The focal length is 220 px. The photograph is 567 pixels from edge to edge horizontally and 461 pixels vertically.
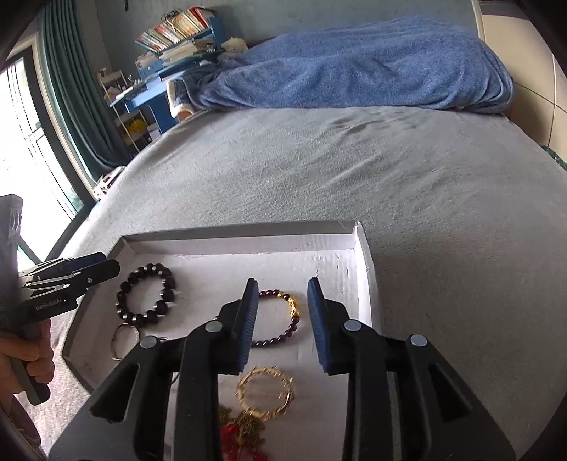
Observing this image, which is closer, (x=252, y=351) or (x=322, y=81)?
(x=252, y=351)

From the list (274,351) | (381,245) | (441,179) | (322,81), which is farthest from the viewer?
(322,81)

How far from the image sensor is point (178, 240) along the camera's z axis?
219 millimetres

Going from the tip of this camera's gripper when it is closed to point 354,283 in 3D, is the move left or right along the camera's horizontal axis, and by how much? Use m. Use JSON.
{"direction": "right", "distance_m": 0.057}

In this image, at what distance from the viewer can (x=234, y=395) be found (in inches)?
4.74

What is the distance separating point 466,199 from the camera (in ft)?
0.67

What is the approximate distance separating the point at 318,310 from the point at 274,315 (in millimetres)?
76

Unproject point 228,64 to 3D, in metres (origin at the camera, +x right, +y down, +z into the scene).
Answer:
(-0.260, -0.840, 0.828)

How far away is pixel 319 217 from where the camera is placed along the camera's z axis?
0.24m

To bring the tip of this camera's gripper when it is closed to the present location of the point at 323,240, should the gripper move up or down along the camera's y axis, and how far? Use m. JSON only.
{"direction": "up", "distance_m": 0.030}

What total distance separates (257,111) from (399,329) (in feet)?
2.47

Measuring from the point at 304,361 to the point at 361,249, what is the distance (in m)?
0.09

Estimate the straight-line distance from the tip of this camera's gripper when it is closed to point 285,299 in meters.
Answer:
0.04

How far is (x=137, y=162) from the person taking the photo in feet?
1.67

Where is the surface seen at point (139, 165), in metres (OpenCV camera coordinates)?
(-0.394, -0.189, 0.495)

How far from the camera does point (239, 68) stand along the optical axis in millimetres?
710

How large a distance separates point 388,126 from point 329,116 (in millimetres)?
171

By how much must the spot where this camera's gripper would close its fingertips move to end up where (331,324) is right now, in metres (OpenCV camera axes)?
(0.019, 0.000, -0.048)

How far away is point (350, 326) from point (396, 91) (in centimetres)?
74.0

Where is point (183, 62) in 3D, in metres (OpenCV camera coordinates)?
(-0.524, -0.919, 0.819)

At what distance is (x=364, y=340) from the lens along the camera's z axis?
0.225 feet

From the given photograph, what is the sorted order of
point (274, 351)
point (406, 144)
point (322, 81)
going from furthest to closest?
point (322, 81) → point (406, 144) → point (274, 351)

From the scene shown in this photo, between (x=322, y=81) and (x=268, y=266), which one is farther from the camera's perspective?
(x=322, y=81)

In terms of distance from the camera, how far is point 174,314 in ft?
0.59

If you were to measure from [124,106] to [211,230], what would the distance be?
7.067 feet

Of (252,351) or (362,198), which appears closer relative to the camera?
(252,351)

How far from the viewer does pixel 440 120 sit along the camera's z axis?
1.320 ft
